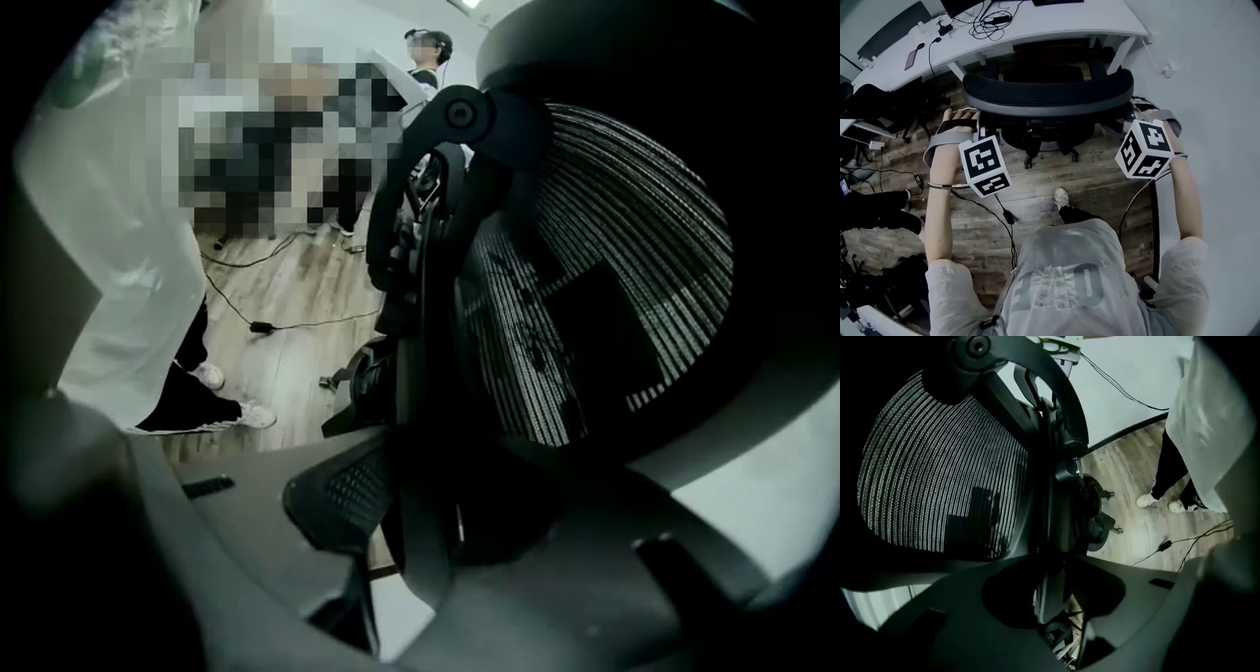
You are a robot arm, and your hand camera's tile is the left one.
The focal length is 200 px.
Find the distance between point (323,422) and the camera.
From the viewpoint of this photo, point (323,422) is 856 millimeters away.
